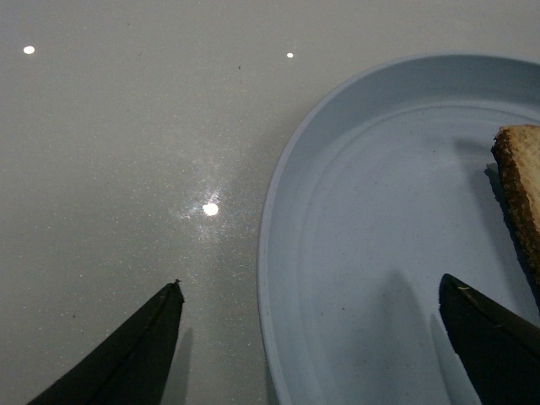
> If the gripper had to move its fingertip point to the bread, what x, y, z displacement in cm along the camera axes (x right, y down, z forward) would that be?
8.5, -4.3, 2.5
